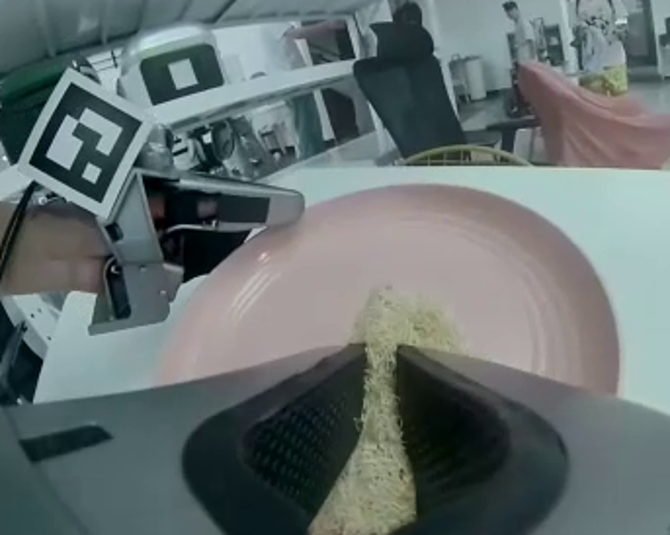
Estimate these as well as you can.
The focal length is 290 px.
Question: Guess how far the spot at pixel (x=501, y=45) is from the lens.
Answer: 138.2 in.

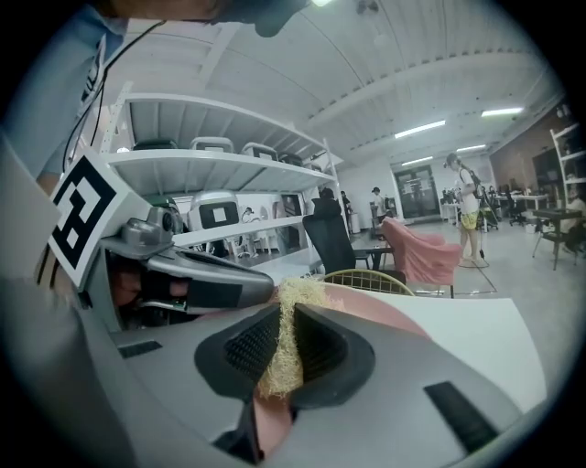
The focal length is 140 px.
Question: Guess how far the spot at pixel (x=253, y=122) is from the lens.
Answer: 36.5 in.

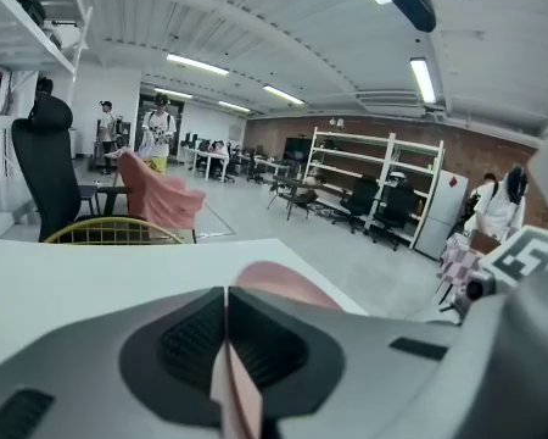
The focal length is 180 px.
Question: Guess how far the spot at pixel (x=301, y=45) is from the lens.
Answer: 92.0 in.

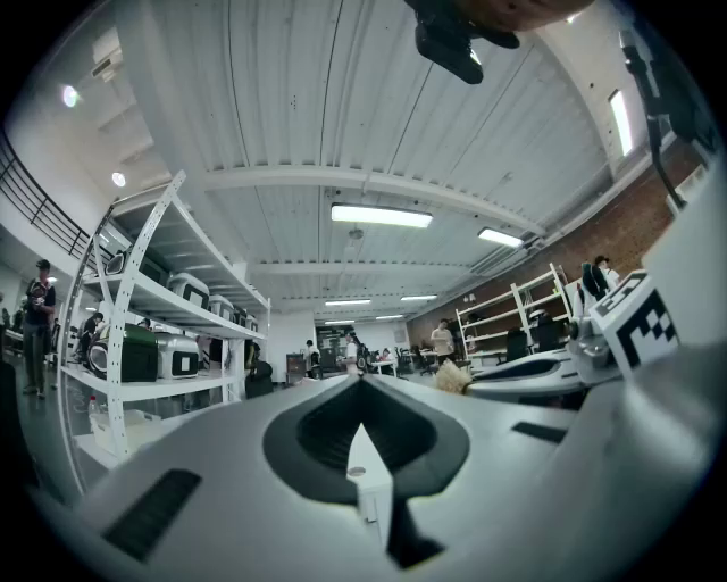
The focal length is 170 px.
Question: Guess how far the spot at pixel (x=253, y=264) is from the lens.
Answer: 117.6 in.

